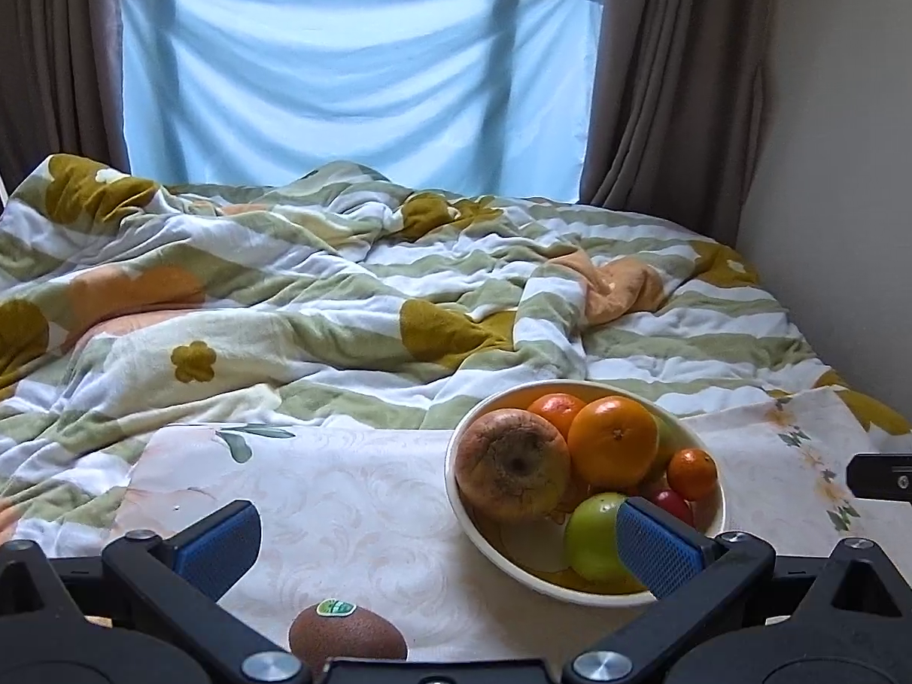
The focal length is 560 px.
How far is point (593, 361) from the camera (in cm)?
84.6
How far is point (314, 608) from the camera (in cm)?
27.3
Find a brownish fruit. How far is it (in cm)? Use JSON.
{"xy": [509, 457], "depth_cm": 32.2}
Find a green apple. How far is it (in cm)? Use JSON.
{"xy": [588, 539], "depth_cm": 30.4}
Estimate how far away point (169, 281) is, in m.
0.818
